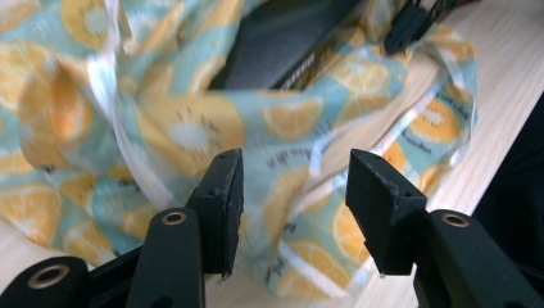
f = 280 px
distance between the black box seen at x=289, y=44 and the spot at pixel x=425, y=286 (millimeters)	161
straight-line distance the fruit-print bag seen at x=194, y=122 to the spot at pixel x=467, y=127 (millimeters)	213
